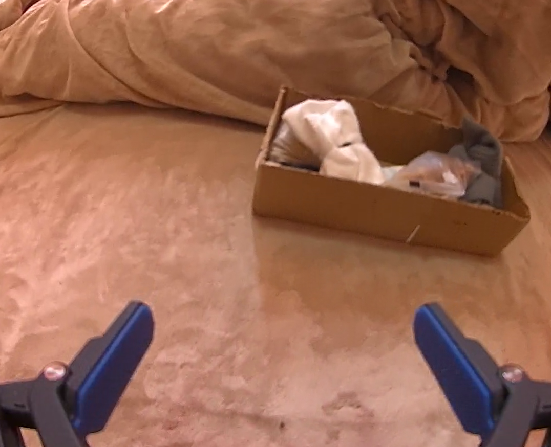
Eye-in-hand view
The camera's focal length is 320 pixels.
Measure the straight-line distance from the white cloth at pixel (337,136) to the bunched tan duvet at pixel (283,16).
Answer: Around 0.176 m, point to point.
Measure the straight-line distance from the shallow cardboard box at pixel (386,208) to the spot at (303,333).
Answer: Around 0.115 m, point to point.
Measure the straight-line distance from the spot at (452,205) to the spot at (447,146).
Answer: Around 0.126 m, point to point.
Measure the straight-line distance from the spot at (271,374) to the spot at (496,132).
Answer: Around 0.506 m, point to point.
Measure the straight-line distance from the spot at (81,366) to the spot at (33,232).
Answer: Around 0.254 m, point to point.
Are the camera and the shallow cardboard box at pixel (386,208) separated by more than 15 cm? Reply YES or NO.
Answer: YES.
